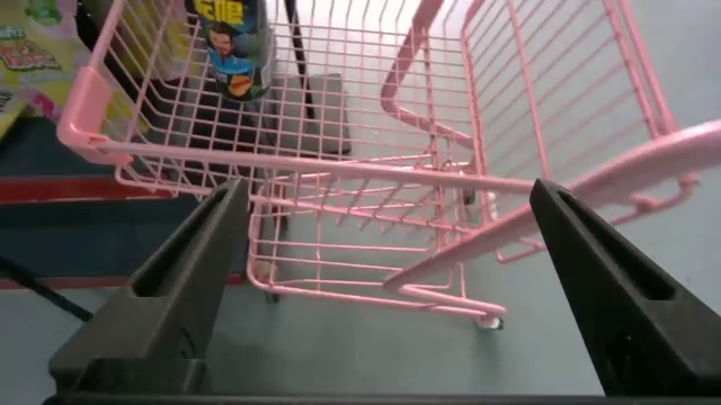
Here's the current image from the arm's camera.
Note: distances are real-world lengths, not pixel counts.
<question>distance between the spot at x=88, y=114 and the spot at x=575, y=359? No need to be exact.</question>
<answer>Approx. 109 cm.</answer>
<question>Estimate the distance that separates the spot at x=525, y=293 and the spot at x=81, y=286. No need to be exact.</question>
<answer>Approx. 112 cm.</answer>
<question>Along the viewing direction, how far away is the spot at x=575, y=359? No need to be exact.</question>
<answer>Approx. 94 cm.</answer>
